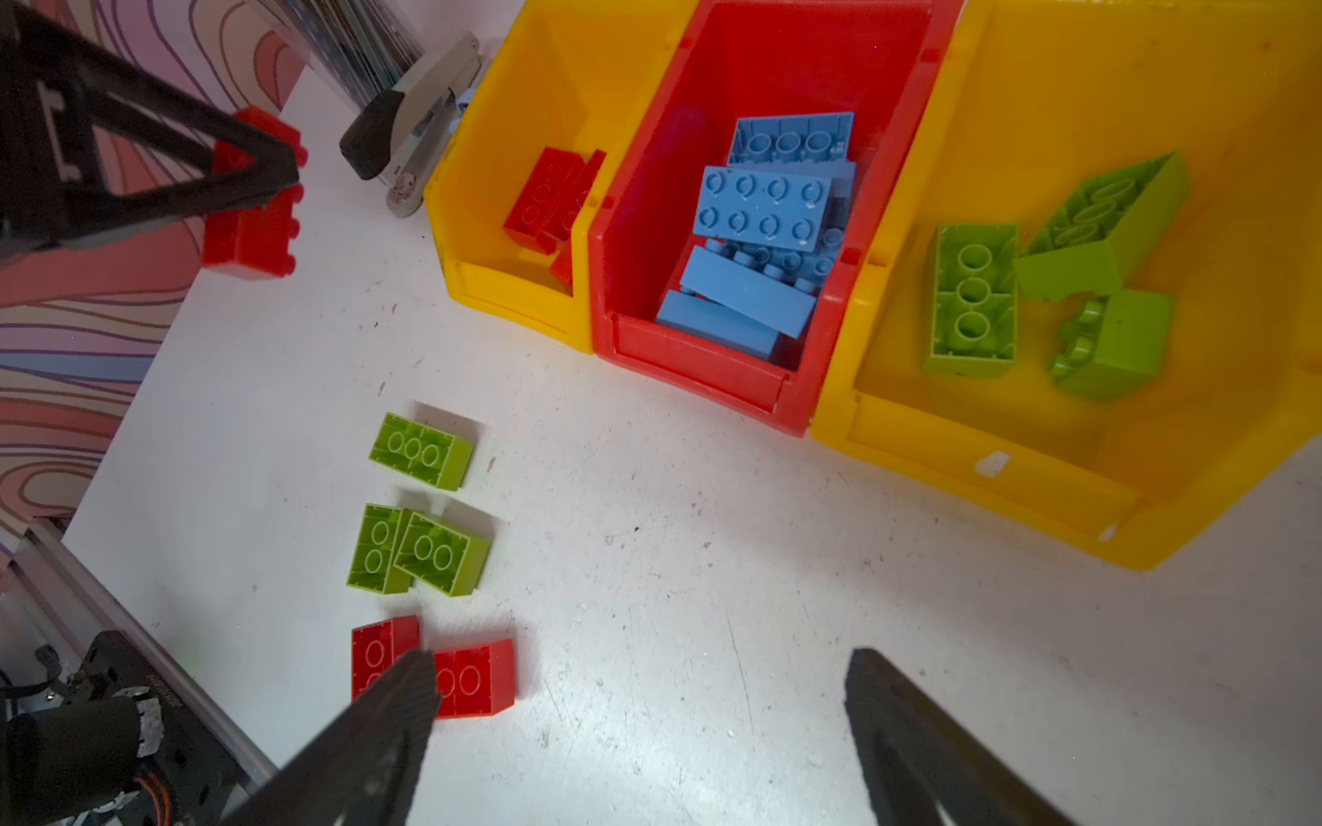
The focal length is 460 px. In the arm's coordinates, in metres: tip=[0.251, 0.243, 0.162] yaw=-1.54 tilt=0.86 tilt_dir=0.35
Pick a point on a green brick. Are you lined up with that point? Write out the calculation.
Green brick: pixel (1117, 213)
Going straight down, the gripper lands at: (739, 620)
Gap right in the image ~ 0.166 m
Gap up in the image ~ 0.144 m
Image right, in the arm's axes = (cos(yaw), sin(yaw)) = (cos(-1.54), sin(-1.54)) = (0.031, -1.000)
Image up, in the arm's axes = (-sin(yaw), cos(yaw)) = (1.000, 0.031)
Move = gap right * image right + gap up * image up = 0.166 * (0.031, -1.000) + 0.144 * (1.000, 0.031) = (0.149, -0.162) m
Target = tip + move = (0.251, 0.243) + (0.149, -0.162) = (0.400, 0.081) m
Distance to move = sqrt(0.149**2 + (-0.162)**2) = 0.220 m
Lined up (within 0.02 m)? 0.220 >= 0.02, so no
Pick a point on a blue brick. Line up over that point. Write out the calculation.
Blue brick: pixel (764, 208)
Going straight down, the gripper lands at: (739, 620)
Gap right in the image ~ 0.035 m
Gap up in the image ~ 0.180 m
Image right, in the arm's axes = (cos(yaw), sin(yaw)) = (cos(-1.54), sin(-1.54)) = (0.031, -1.000)
Image up, in the arm's axes = (-sin(yaw), cos(yaw)) = (1.000, 0.031)
Move = gap right * image right + gap up * image up = 0.035 * (0.031, -1.000) + 0.180 * (1.000, 0.031) = (0.181, -0.029) m
Target = tip + move = (0.251, 0.243) + (0.181, -0.029) = (0.432, 0.214) m
Distance to move = sqrt(0.181**2 + (-0.029)**2) = 0.183 m
Lined up to begin with (within 0.02 m)? 0.183 >= 0.02, so no
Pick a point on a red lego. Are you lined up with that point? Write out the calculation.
Red lego: pixel (475, 672)
Going straight down, the gripper lands at: (739, 620)
Gap right in the image ~ -0.136 m
Gap up in the image ~ -0.024 m
Image right, in the arm's axes = (cos(yaw), sin(yaw)) = (cos(-1.54), sin(-1.54)) = (0.031, -1.000)
Image up, in the arm's axes = (-sin(yaw), cos(yaw)) = (1.000, 0.031)
Move = gap right * image right + gap up * image up = -0.136 * (0.031, -1.000) + (-0.024) * (1.000, 0.031) = (-0.028, 0.135) m
Target = tip + move = (0.251, 0.243) + (-0.028, 0.135) = (0.223, 0.378) m
Distance to move = sqrt((-0.028)**2 + 0.135**2) = 0.138 m
Lined up (within 0.02 m)? 0.138 >= 0.02, so no
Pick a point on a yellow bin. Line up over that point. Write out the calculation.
Yellow bin: pixel (1076, 90)
Going straight down, the gripper lands at: (739, 620)
Gap right in the image ~ 0.164 m
Gap up in the image ~ 0.198 m
Image right, in the arm's axes = (cos(yaw), sin(yaw)) = (cos(-1.54), sin(-1.54)) = (0.031, -1.000)
Image up, in the arm's axes = (-sin(yaw), cos(yaw)) = (1.000, 0.031)
Move = gap right * image right + gap up * image up = 0.164 * (0.031, -1.000) + 0.198 * (1.000, 0.031) = (0.203, -0.158) m
Target = tip + move = (0.251, 0.243) + (0.203, -0.158) = (0.454, 0.085) m
Distance to move = sqrt(0.203**2 + (-0.158)**2) = 0.257 m
Lined up to begin with (within 0.02 m)? 0.257 >= 0.02, so no
